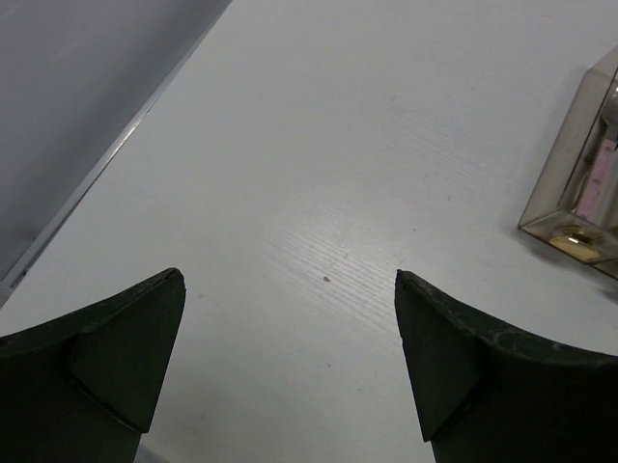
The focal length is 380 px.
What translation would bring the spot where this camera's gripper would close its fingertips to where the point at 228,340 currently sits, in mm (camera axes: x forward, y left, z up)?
(201, 63, -80)

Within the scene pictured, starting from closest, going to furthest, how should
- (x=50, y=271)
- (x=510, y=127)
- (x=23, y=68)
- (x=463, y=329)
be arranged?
(x=463, y=329) < (x=23, y=68) < (x=50, y=271) < (x=510, y=127)

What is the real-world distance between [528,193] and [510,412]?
0.395m

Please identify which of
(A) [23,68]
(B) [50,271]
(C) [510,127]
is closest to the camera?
(A) [23,68]

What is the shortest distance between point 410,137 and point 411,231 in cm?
10.4

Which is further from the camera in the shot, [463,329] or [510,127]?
[510,127]

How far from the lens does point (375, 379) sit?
13.65 inches

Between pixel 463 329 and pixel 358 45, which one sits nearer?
pixel 463 329

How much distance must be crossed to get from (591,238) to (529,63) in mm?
223

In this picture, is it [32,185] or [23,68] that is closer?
[23,68]

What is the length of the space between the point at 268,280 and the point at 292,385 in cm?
9.8

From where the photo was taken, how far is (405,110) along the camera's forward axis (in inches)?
16.31

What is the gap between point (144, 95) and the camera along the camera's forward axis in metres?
0.412

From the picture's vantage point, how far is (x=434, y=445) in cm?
10.4

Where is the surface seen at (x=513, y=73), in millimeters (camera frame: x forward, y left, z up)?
(431, -243, 185)

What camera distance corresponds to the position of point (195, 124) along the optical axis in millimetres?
402

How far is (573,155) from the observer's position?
0.408 m

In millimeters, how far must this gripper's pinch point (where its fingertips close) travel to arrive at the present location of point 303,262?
221

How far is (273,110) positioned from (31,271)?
28.9 centimetres

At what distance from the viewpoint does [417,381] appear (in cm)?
11.8

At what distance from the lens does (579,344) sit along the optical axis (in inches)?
14.20

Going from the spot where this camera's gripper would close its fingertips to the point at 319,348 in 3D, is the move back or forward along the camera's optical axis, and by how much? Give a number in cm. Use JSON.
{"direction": "forward", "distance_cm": 20.2}

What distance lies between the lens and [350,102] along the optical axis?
414 millimetres

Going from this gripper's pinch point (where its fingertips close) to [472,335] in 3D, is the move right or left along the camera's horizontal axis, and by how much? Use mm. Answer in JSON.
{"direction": "right", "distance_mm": 43}

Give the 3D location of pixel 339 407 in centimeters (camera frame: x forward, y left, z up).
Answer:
(34.0, -3.4, -15.5)

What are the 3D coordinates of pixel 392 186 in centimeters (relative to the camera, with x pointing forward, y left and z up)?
(39.3, -9.4, 5.0)

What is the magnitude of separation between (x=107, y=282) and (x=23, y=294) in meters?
0.079
